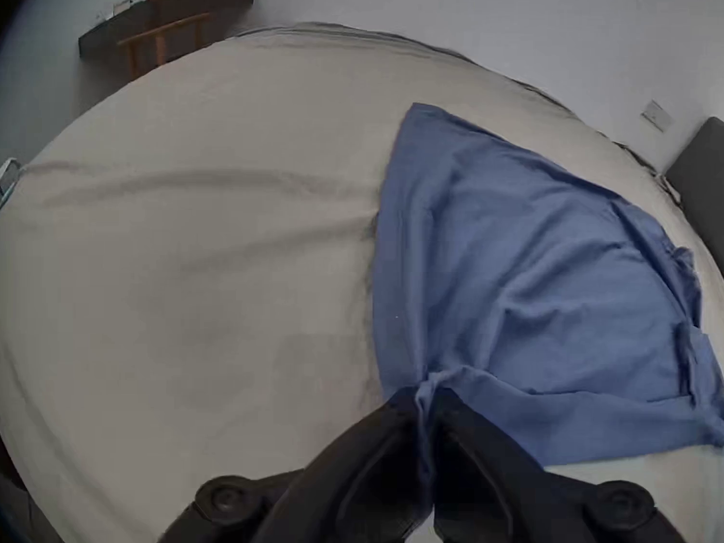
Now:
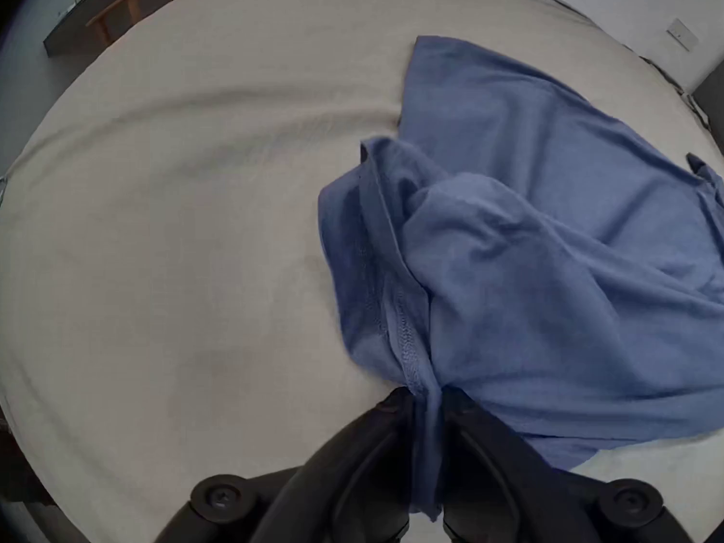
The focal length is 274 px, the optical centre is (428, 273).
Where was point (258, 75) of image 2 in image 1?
[244, 184]
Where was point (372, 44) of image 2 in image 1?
[341, 162]
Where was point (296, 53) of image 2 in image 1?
[277, 165]
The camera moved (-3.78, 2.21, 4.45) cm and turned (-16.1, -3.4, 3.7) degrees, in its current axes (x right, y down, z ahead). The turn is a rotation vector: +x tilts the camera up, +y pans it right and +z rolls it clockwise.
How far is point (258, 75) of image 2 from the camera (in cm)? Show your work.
In image 1: (244, 184)
Lens distortion: too large to triangulate
Depth ≈ 14.8 cm
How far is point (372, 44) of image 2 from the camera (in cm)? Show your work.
In image 1: (341, 162)
Lens distortion: too large to triangulate
Depth ≈ 18.8 cm
